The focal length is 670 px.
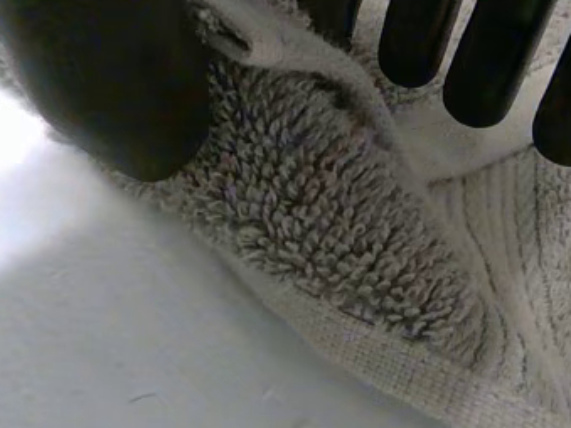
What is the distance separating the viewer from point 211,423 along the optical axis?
10.0 centimetres

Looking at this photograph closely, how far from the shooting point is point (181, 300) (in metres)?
0.110

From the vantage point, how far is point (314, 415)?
0.348 feet

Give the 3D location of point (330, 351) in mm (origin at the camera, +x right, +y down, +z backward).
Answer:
(8, 22, -111)

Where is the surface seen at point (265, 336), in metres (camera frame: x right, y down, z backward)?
(-0.003, 0.020, -0.111)

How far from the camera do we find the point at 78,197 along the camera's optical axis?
0.115m

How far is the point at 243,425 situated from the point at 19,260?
0.138 ft

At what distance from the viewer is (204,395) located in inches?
4.03

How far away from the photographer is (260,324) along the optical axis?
11.1cm

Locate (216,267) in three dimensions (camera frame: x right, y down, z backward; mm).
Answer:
(-11, 9, -115)

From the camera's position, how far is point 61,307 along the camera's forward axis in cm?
10.4

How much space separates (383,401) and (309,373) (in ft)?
0.044

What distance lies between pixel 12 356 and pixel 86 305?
0.012 meters

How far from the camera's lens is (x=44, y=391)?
0.097 m

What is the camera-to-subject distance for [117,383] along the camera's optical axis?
100 mm
